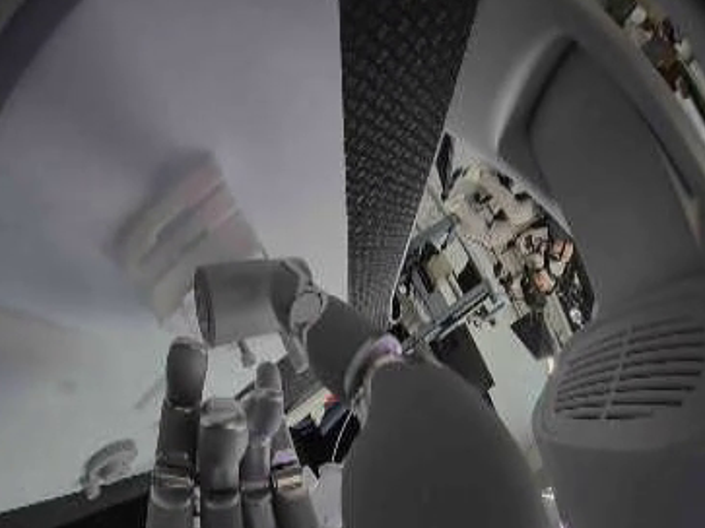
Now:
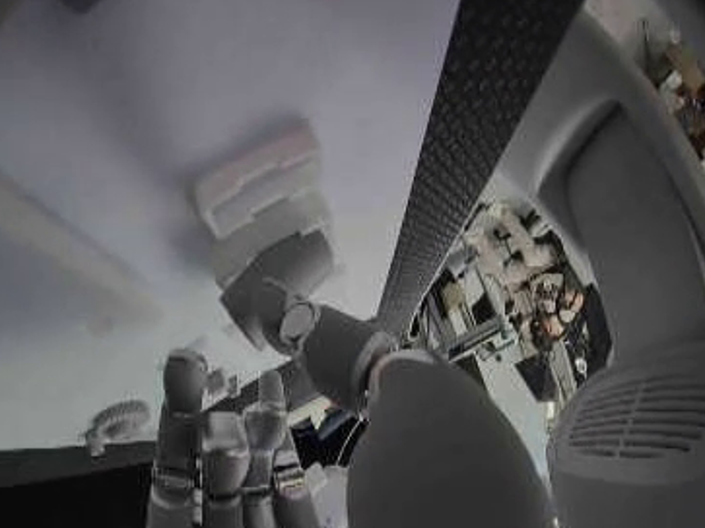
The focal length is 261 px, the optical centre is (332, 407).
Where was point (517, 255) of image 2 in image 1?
[500, 214]
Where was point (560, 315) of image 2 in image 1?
[549, 268]
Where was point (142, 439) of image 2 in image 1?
[134, 474]
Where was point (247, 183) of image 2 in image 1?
[163, 229]
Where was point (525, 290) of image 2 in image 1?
[512, 249]
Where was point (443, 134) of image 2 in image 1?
[368, 114]
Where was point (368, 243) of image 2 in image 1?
[313, 244]
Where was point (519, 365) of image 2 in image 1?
[514, 326]
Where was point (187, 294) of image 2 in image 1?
[139, 339]
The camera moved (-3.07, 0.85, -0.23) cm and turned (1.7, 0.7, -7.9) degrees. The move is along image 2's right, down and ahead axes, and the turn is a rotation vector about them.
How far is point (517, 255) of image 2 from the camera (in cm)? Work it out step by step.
Same point in image 1: (500, 214)
Lens distortion: too large to triangulate
Depth ≈ 170.6 cm
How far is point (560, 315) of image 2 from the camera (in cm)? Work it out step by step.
Same point in image 1: (549, 268)
Lens distortion: too large to triangulate
Depth ≈ 181.0 cm
